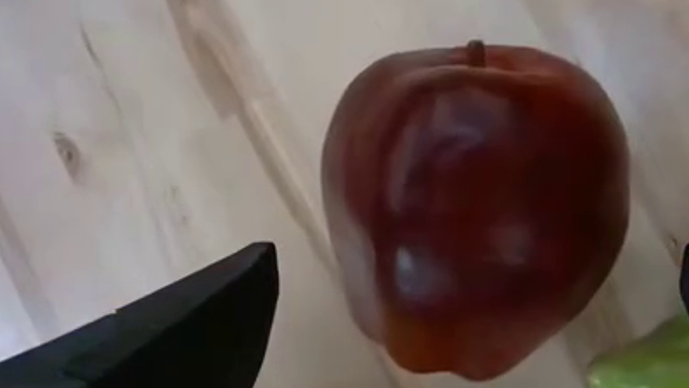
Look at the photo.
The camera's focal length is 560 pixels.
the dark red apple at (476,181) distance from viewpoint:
108 mm
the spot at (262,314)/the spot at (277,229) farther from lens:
the spot at (277,229)
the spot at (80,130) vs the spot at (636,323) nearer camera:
the spot at (636,323)
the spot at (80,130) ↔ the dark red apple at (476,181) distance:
171 mm
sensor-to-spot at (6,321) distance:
241 mm
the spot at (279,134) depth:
198 mm
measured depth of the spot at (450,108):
108 mm
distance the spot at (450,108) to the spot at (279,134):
100 mm
